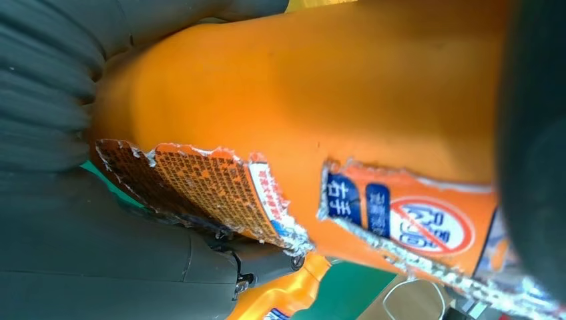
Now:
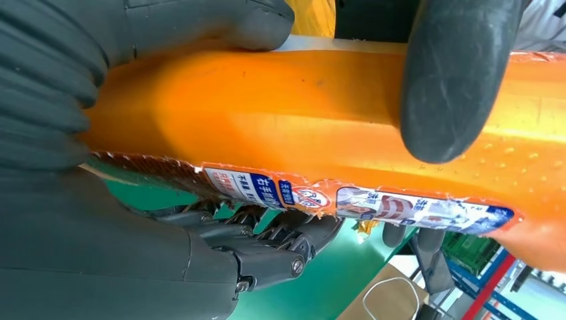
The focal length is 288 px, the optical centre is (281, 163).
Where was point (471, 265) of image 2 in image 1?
hidden
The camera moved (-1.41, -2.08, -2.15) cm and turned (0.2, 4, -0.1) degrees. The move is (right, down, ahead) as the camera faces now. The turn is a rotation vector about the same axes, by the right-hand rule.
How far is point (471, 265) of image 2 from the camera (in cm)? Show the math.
Same point in image 1: hidden, so can't triangulate
Depth ~ 196.2 cm
